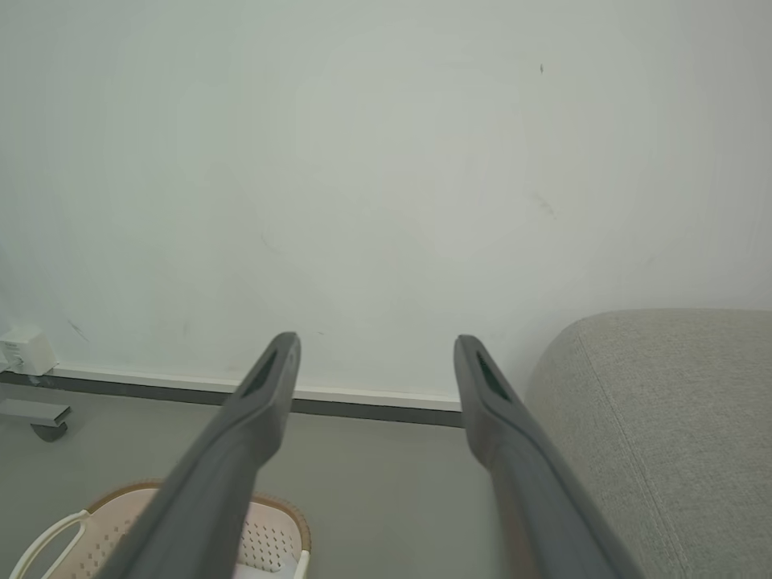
The white box seen at [24, 344]: which way does the basket seen at [274, 549] have to move to get there, right or left?
=> left
Can you confirm whether the white box seen at [24, 344] is wider than 3 inches?
=> yes
Tell me if the white box seen at [24, 344] is up or down from the basket seen at [274, 549] in this photo.
=> up
Would getting the white box seen at [24, 344] to the basket seen at [274, 549] involve moving it closer to the camera or farther from the camera?
=> closer
